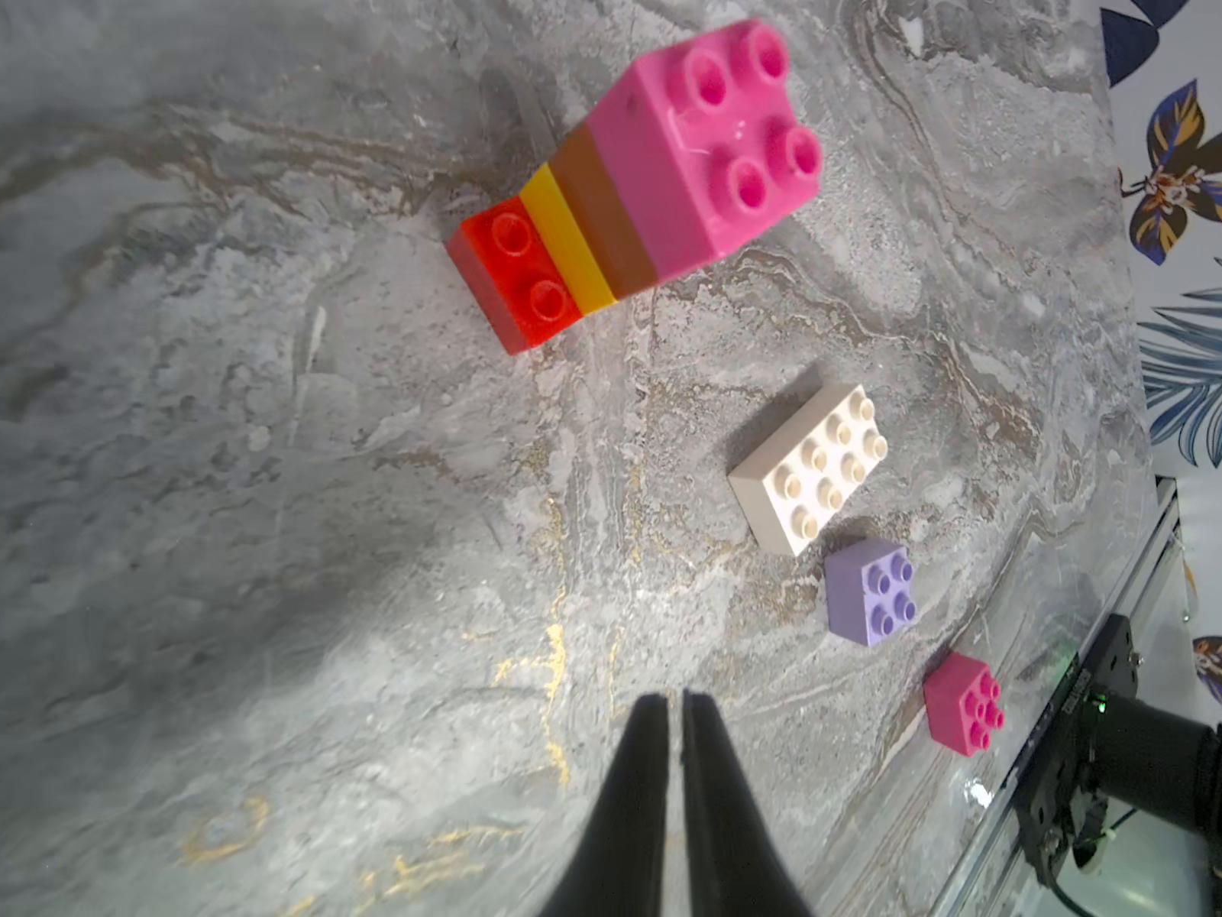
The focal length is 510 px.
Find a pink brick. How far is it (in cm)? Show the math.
Position in the image: (707, 150)
Opposite edges: (615, 186), (791, 109)
Size in pixels = √((791 - 615)² + (186 - 109)²) = 192 px
Actual size ≈ 3.5 cm
Depth = focal length × actual size / size in pixels = 510 × 3.5 / 192 = 9.3 cm
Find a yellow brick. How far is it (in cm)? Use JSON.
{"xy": [544, 202], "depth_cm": 11.4}
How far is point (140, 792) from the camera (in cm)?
10.1
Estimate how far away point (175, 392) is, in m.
0.104
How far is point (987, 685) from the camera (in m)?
0.253
